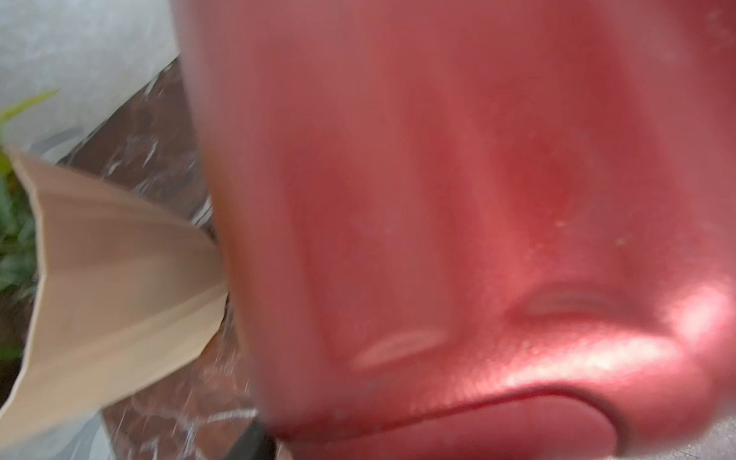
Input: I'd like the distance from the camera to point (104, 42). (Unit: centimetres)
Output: 38.9 cm
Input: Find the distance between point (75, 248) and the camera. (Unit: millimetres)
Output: 193 mm
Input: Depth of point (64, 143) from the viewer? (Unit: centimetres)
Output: 45.1 cm
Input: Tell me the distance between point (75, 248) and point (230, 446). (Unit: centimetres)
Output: 23.9 cm
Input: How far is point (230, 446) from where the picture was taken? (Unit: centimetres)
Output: 32.6 cm
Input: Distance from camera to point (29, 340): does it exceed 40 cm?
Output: nope
